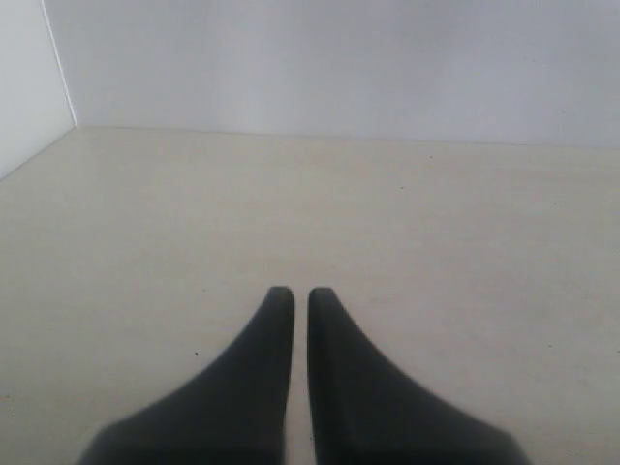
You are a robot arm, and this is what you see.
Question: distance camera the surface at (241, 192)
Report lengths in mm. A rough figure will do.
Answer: 540 millimeters

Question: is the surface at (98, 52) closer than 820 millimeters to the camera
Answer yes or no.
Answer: Yes

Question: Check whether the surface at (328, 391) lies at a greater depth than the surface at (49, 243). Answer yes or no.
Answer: No

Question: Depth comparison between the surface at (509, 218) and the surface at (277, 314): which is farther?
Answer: The surface at (509, 218)

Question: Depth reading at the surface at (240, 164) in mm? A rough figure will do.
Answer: 601 millimeters

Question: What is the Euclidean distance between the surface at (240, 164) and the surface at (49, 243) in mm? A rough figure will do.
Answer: 233 millimeters

